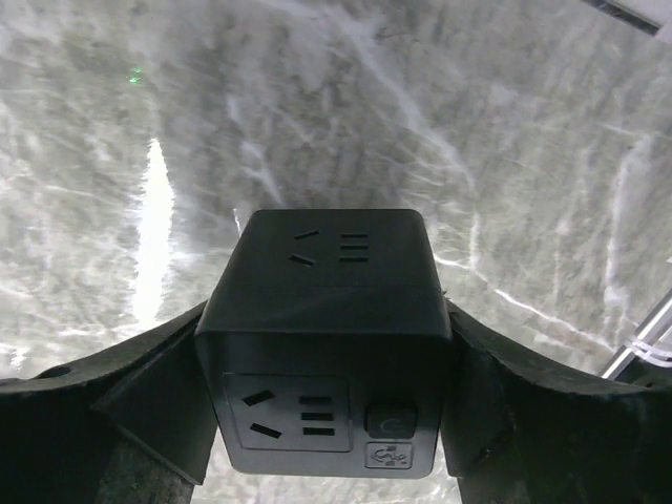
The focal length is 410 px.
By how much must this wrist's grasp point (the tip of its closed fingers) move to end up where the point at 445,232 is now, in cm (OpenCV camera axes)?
(4.9, -2.6, 2.7)

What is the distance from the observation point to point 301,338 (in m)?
0.09

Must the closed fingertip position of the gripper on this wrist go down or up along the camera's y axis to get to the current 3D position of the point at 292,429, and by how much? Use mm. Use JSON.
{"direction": "down", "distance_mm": 29}

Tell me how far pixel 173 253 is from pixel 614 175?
0.19 metres

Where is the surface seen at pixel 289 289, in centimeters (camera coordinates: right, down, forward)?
(-1.4, 1.0, 10.6)

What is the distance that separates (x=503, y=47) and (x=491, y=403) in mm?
118

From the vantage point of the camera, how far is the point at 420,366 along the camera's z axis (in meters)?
0.10

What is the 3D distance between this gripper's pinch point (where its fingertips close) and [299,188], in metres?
0.04

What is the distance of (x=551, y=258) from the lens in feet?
0.65

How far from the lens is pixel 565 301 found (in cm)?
21.6

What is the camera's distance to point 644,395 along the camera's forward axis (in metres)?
0.04

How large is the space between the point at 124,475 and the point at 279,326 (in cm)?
4.0

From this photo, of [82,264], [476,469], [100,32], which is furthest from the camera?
[82,264]

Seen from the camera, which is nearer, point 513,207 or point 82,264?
point 82,264

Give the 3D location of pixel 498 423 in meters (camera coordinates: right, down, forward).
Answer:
(0.030, 0.034, 0.079)

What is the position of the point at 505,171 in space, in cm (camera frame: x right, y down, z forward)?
(6.5, -3.2, 16.6)

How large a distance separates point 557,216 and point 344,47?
0.12m

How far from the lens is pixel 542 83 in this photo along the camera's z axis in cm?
14.9

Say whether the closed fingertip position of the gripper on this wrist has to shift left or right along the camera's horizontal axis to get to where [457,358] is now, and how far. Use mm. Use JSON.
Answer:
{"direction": "right", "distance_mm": 34}

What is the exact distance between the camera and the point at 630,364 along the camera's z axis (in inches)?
10.27

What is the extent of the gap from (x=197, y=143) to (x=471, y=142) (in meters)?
0.10

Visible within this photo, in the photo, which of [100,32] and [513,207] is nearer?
[100,32]

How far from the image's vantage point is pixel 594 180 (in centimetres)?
17.8

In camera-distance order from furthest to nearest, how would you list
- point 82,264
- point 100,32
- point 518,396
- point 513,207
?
point 513,207, point 82,264, point 100,32, point 518,396

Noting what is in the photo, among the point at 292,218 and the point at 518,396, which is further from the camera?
the point at 292,218

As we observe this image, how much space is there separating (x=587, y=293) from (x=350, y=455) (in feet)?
0.55

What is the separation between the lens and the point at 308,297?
103 millimetres
